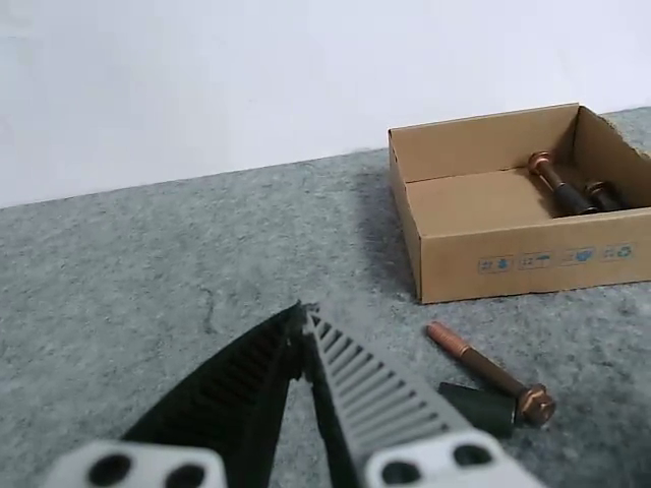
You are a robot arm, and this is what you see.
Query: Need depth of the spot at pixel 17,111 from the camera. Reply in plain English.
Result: The camera sees the spot at pixel 17,111 at a depth of 0.435 m.
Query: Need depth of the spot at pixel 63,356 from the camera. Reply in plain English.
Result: The camera sees the spot at pixel 63,356 at a depth of 0.297 m.
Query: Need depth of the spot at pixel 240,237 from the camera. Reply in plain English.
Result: The camera sees the spot at pixel 240,237 at a depth of 0.376 m.
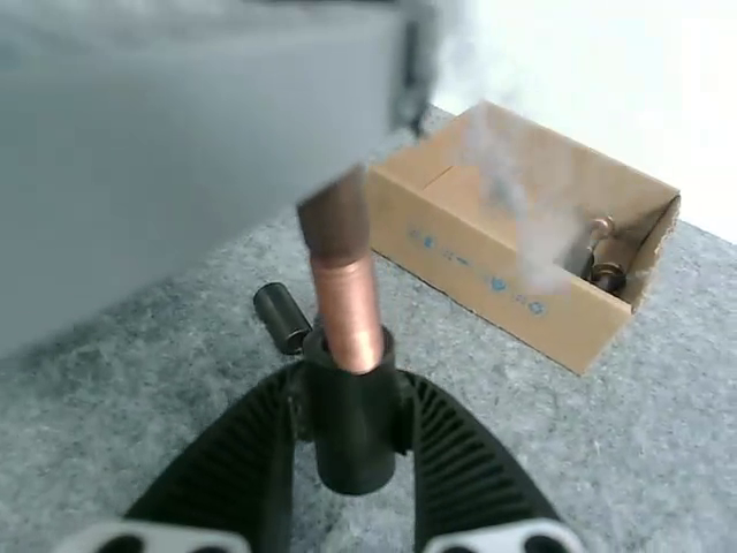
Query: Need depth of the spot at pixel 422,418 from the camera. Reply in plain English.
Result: The camera sees the spot at pixel 422,418 at a depth of 0.107 m.
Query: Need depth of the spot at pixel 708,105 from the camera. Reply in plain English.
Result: The camera sees the spot at pixel 708,105 at a depth of 0.378 m.
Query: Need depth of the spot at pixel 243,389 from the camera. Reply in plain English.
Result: The camera sees the spot at pixel 243,389 at a depth of 0.229 m.
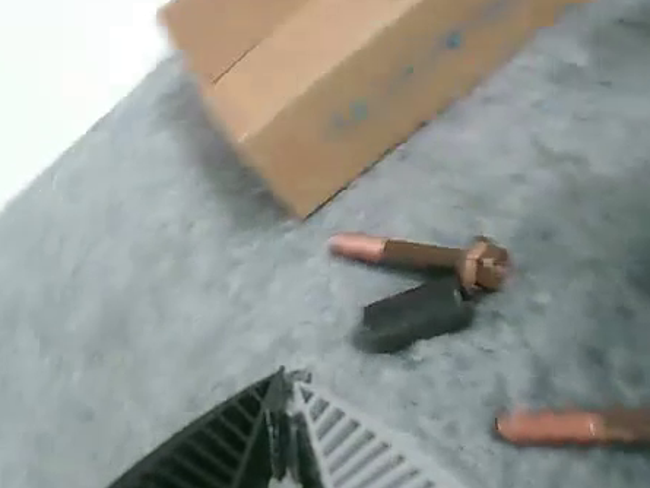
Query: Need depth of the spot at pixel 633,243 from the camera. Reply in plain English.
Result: The camera sees the spot at pixel 633,243 at a depth of 0.204 m.
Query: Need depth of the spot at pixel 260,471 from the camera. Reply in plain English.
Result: The camera sees the spot at pixel 260,471 at a depth of 0.112 m.
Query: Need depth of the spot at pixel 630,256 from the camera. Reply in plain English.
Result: The camera sees the spot at pixel 630,256 at a depth of 0.202 m.
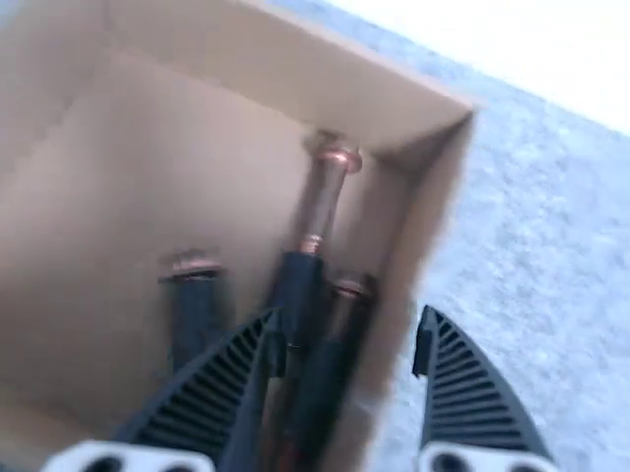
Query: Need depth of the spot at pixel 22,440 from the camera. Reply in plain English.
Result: The camera sees the spot at pixel 22,440 at a depth of 0.112 m.
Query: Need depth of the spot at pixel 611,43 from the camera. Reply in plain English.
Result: The camera sees the spot at pixel 611,43 at a depth of 0.207 m.
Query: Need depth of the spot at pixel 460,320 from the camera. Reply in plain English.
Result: The camera sees the spot at pixel 460,320 at a depth of 0.185 m.
